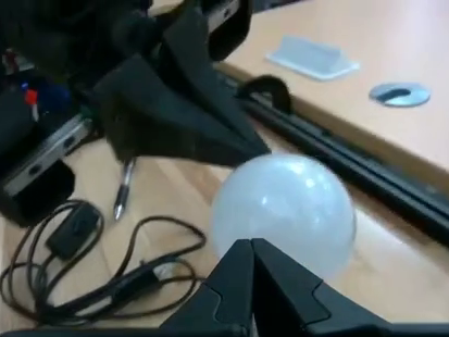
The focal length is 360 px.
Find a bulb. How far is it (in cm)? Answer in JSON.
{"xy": [283, 201], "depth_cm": 14.0}
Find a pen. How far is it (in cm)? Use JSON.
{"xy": [123, 191], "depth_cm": 39.3}
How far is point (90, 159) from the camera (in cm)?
47.9
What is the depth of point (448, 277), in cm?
25.5
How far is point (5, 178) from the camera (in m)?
0.146
